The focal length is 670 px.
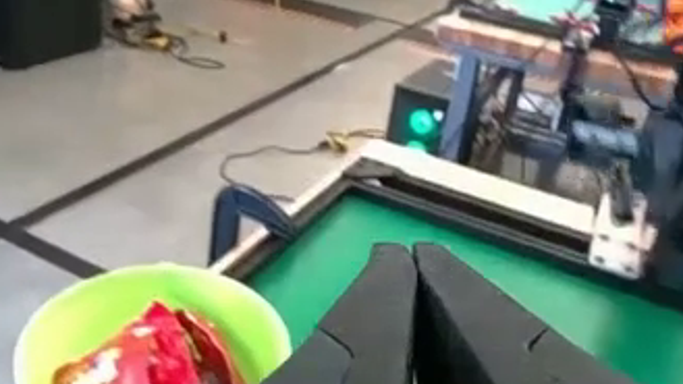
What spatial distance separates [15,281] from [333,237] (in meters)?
1.522

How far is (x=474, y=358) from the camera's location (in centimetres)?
7.0

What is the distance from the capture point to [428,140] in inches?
92.14

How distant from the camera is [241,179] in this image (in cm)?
265.6

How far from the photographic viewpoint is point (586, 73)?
1.626m

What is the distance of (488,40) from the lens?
1712 mm

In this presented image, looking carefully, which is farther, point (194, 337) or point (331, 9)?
point (331, 9)

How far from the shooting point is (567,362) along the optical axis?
6.7 cm

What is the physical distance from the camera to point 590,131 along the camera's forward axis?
1.643ft

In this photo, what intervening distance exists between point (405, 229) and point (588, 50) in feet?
3.617

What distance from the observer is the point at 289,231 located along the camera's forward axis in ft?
2.233

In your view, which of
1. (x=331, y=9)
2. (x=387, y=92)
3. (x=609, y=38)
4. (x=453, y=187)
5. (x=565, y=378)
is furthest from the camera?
(x=331, y=9)

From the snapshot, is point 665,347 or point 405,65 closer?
point 665,347

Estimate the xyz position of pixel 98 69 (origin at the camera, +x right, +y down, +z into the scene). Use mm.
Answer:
(-1267, -643, 3510)

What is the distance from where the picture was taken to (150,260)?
6.919 feet

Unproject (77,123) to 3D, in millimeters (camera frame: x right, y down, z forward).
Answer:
(-1139, -299, 2920)

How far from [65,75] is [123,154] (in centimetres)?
95.7

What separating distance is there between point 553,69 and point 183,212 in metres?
1.361

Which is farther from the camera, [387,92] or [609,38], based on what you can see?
[387,92]

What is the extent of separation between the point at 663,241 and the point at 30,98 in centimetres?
300.2

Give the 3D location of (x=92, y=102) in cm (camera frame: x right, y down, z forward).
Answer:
(-115.3, -41.7, 312.3)

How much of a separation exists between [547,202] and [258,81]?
2.970 metres

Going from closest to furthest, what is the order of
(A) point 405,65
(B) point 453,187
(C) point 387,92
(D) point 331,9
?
(B) point 453,187
(C) point 387,92
(A) point 405,65
(D) point 331,9
